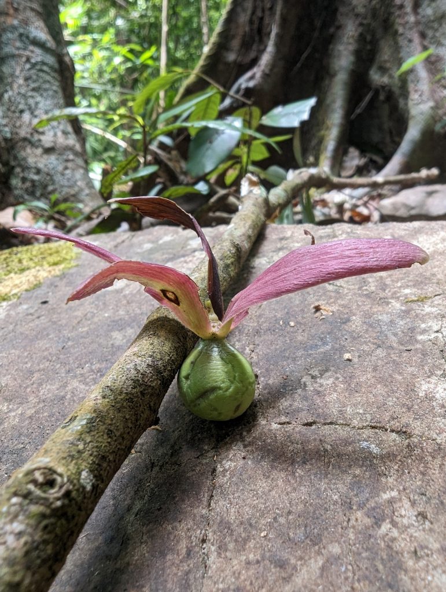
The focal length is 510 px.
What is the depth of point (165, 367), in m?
0.17
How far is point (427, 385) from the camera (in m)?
0.18
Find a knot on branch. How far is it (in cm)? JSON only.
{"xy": [46, 485], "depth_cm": 12.5}
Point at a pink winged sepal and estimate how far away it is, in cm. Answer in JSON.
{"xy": [323, 269], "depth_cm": 15.7}
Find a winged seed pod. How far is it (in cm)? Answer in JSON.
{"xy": [176, 291], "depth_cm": 17.1}
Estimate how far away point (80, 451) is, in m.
0.14
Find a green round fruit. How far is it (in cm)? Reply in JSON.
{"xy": [216, 381], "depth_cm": 16.7}
